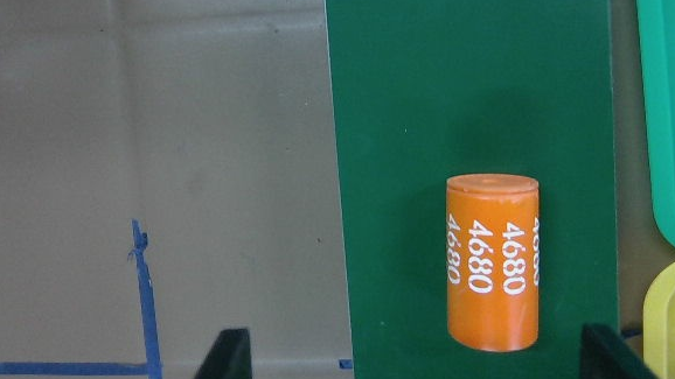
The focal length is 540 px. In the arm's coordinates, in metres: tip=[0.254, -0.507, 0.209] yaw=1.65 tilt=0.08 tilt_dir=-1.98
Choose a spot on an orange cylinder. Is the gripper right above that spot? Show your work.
Orange cylinder: pixel (493, 208)
Where the gripper would land: (412, 234)
Error right in the picture ~ 0.036 m
Error up in the picture ~ 0.024 m
Picture right, in the arm's axes = (cos(yaw), sin(yaw)) = (cos(1.65), sin(1.65)) = (-0.079, 0.997)
Picture up, in the arm's axes = (-sin(yaw), cos(yaw)) = (-0.997, -0.079)
Move = error right * picture right + error up * picture up = 0.036 * (-0.079, 0.997) + 0.024 * (-0.997, -0.079) = (-0.027, 0.034) m
New position = tip + move = (0.254, -0.507) + (-0.027, 0.034) = (0.227, -0.473) m
Distance to move = sqrt((-0.027)**2 + 0.034**2) = 0.043 m
Lined up (within 0.02 m)? 0.043 >= 0.02, so no
